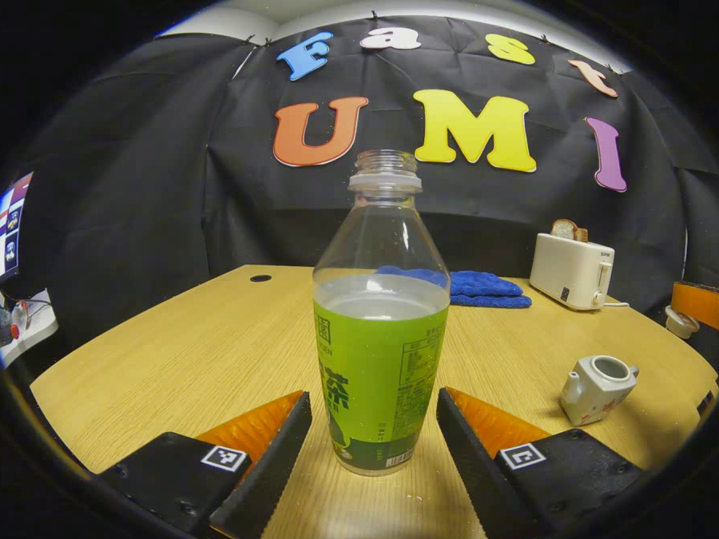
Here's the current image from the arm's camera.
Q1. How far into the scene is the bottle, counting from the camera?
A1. Around 9.5 centimetres.

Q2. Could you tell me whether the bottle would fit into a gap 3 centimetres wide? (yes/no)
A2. No.

